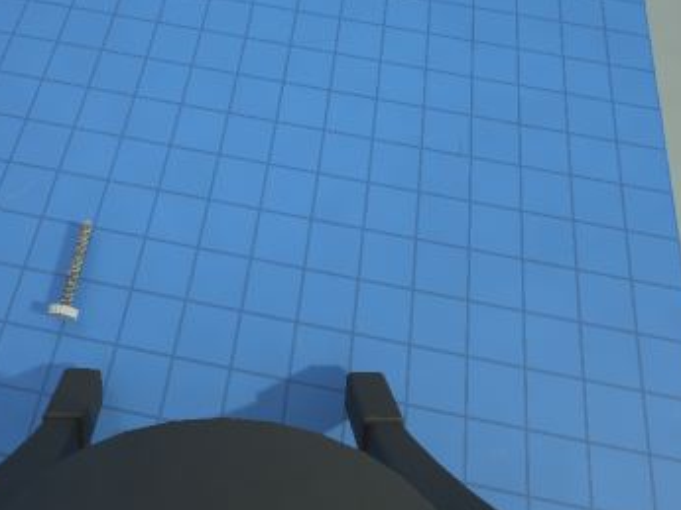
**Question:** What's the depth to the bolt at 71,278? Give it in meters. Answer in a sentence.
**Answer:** The estimated depth of the bolt at 71,278 from the camera is 0.144 m.

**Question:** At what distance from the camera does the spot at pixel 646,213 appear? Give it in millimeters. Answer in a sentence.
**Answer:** The spot at pixel 646,213 has a depth from the camera of 190 mm.

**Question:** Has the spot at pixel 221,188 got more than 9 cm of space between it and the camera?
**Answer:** yes

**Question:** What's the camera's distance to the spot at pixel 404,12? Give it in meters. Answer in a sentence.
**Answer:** Along the camera's viewing axis, the spot at pixel 404,12 is 0.199 m out.

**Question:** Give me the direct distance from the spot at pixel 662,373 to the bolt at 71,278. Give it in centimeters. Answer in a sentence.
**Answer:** Between the spot at pixel 662,373 and the bolt at 71,278, the distance is 15.2 cm.

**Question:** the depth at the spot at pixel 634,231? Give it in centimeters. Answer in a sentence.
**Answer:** The spot at pixel 634,231 sits 18.7 cm from the camera.

